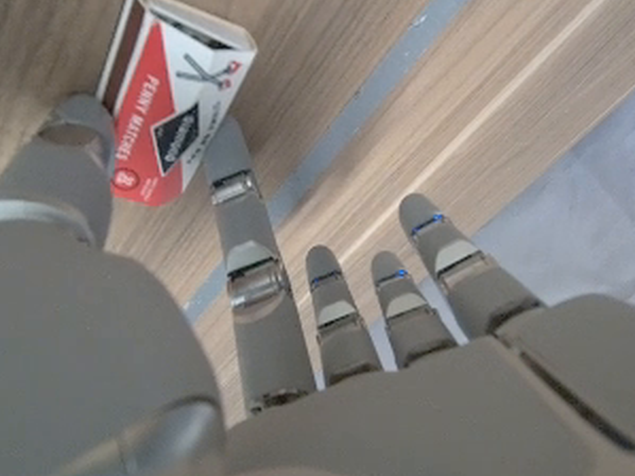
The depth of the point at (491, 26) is 21.5 centimetres.
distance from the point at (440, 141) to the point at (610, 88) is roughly 16.9 centimetres
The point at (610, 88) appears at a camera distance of 35.3 centimetres.
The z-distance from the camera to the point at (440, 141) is 26.9 centimetres.
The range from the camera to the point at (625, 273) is 38.2 centimetres.
